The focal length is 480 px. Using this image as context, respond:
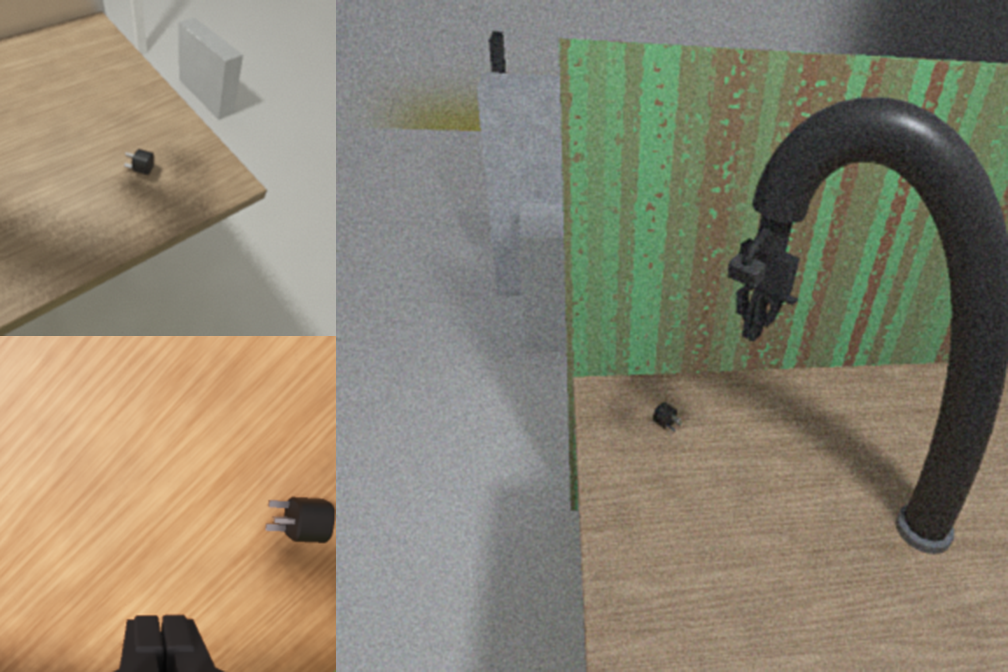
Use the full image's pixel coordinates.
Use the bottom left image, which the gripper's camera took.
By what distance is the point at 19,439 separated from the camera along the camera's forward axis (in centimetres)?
41.8

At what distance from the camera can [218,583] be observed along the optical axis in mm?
467

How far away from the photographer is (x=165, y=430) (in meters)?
0.431

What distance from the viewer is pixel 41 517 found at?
435 mm

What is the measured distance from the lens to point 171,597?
465 mm

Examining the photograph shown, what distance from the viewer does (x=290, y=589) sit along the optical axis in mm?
476

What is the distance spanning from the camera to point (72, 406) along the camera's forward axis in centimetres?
41.7

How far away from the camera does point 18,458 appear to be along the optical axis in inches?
16.60

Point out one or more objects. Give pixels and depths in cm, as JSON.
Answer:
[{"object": "charger", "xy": [304, 519], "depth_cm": 41.9}]
